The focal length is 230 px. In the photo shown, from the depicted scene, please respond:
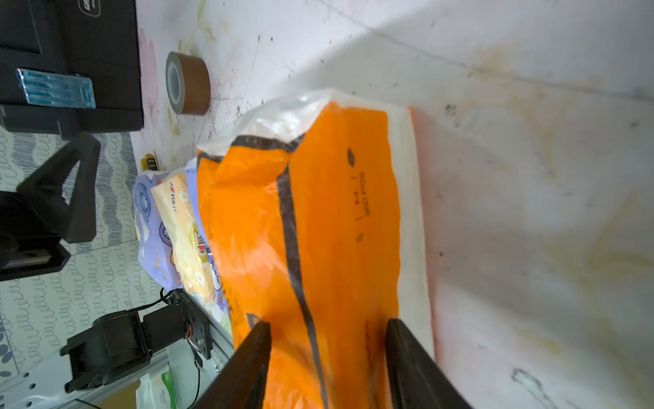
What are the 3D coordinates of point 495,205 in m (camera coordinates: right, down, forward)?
(0.069, 0.000, 0.096)

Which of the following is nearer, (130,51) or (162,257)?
(162,257)

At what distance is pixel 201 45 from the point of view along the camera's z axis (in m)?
0.240

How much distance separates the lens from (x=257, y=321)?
3.73 inches

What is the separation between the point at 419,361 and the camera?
0.072 meters

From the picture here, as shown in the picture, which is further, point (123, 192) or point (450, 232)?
point (123, 192)

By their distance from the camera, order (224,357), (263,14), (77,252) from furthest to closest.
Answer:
1. (77,252)
2. (224,357)
3. (263,14)

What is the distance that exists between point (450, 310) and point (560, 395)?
0.044 m

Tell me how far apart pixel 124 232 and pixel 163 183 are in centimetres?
53.7

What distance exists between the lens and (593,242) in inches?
3.15

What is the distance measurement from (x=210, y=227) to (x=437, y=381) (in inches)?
3.88

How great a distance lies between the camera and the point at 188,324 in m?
0.427

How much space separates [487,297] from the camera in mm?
105

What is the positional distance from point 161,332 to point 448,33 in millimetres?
536

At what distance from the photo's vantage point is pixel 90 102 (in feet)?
1.222

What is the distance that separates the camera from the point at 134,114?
0.430 m

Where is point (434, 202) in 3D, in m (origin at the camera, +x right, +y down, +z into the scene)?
(0.052, -0.001, 0.113)
